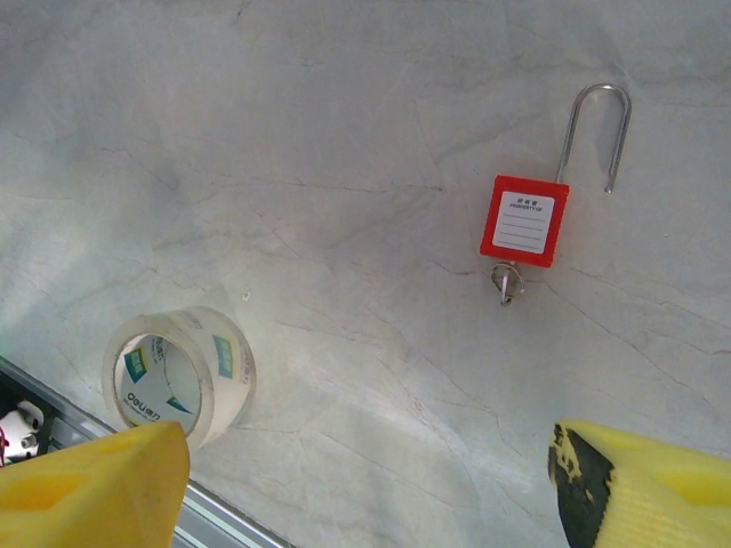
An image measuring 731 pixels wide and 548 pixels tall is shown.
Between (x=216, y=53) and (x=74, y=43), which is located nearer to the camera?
(x=216, y=53)

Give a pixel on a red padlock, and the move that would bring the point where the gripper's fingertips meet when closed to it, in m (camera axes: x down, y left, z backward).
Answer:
(524,220), offset (-0.065, -0.087, -0.149)

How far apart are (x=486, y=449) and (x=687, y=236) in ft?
0.540

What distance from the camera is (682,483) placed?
0.070 meters

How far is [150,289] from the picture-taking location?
365 mm

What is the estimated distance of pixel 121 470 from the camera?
0.233 feet

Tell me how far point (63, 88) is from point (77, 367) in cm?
24.6

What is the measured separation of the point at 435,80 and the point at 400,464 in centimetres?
24.7

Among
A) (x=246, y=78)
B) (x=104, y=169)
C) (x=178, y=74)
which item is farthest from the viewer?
(x=104, y=169)

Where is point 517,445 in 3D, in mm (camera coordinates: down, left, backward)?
(103, -96, -270)

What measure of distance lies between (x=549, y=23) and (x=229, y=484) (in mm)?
383

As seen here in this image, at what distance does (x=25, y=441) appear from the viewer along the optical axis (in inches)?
16.06

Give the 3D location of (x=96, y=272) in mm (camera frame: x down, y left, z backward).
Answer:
(-3, 228, -386)

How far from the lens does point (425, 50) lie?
0.901 ft

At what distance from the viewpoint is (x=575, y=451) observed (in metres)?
0.083

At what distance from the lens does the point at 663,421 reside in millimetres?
242

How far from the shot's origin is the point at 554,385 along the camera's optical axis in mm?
261

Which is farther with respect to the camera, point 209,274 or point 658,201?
point 209,274
